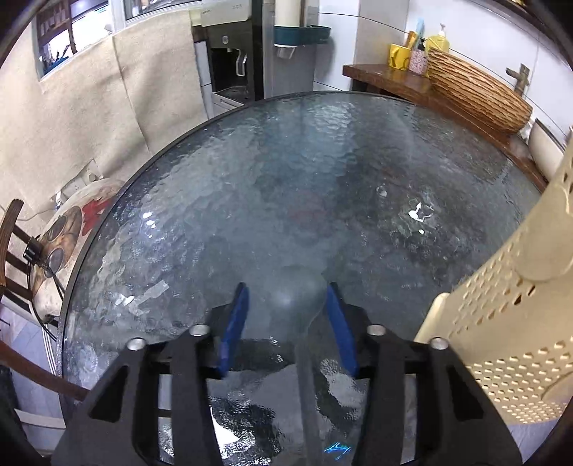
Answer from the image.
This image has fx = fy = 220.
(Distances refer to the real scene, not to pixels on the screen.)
distance from the spot at pixel <286, 160> to the spot at pixel <289, 81> is roughly 62.4cm
Seen from the camera, the spot at pixel <201, 93> lies at a depth of 74.5cm.
The spot at pixel <273, 163> has a depth from the camera of 20.3cm.
The photo places the spot at pixel <239, 228> at a depth of 15.9cm.
Taking the spot at pixel <215, 230> as the reference, the spot at pixel <286, 160> is farther away by 4.9cm.
The camera's distance to the spot at pixel <118, 262> comes out to 13.9cm.
The camera is separated from the spot at pixel <289, 81> by 63.7cm.
